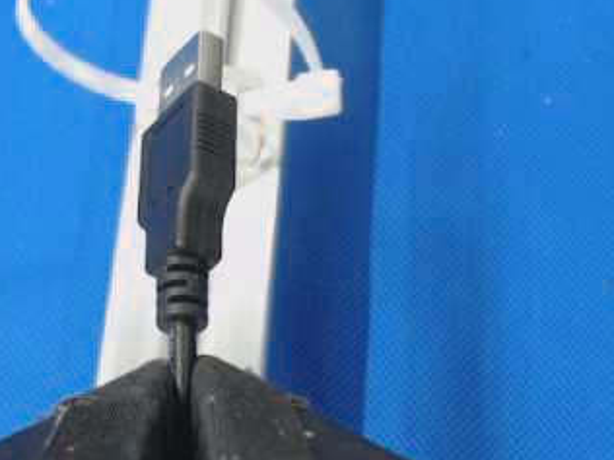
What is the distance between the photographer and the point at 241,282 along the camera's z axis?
9.11 inches

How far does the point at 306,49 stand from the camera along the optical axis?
0.225 m

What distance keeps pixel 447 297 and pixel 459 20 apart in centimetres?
7.2

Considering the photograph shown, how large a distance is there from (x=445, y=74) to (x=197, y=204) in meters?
0.154

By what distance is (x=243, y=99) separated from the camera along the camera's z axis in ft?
0.789

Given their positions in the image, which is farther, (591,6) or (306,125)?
(591,6)

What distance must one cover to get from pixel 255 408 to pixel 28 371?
0.128 meters

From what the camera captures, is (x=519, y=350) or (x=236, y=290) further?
(x=519, y=350)

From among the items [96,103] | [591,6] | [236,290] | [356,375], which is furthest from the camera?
[591,6]

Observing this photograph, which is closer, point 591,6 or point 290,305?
point 290,305

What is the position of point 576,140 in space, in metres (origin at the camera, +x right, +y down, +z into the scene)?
(0.059, -0.020, 0.289)

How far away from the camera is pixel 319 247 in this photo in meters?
0.266

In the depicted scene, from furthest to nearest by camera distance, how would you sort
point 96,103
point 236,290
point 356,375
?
point 96,103, point 356,375, point 236,290

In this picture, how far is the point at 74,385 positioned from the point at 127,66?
7.8 cm

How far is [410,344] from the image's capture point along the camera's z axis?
259mm

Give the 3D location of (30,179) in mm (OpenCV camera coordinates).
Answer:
(-59, -11, 266)

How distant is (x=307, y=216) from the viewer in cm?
27.0

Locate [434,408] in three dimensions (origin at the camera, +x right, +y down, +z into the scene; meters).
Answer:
(0.025, 0.036, 0.253)

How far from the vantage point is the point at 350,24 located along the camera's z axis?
11.65 inches

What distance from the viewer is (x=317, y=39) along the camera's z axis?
0.959ft

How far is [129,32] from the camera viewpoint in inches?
11.36

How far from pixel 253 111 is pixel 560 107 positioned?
85mm

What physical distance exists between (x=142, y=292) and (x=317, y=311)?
0.147ft
